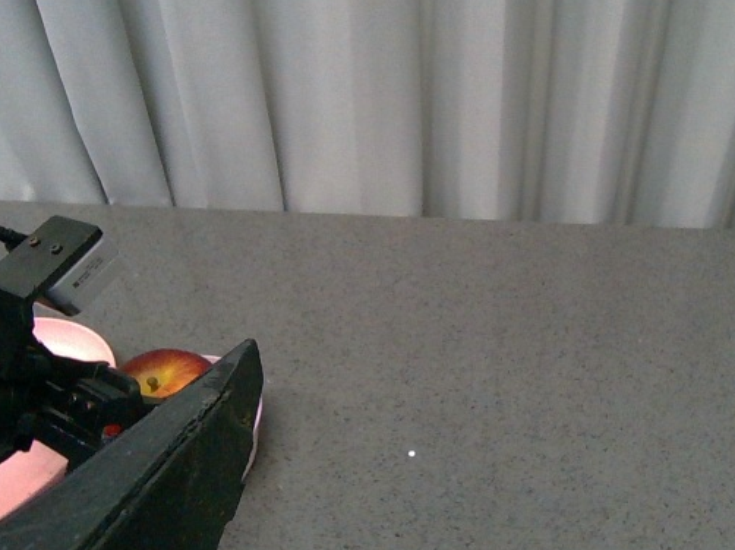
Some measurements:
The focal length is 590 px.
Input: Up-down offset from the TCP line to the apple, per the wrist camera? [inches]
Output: down: 8 inches
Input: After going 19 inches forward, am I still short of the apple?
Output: no
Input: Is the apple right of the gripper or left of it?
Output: left
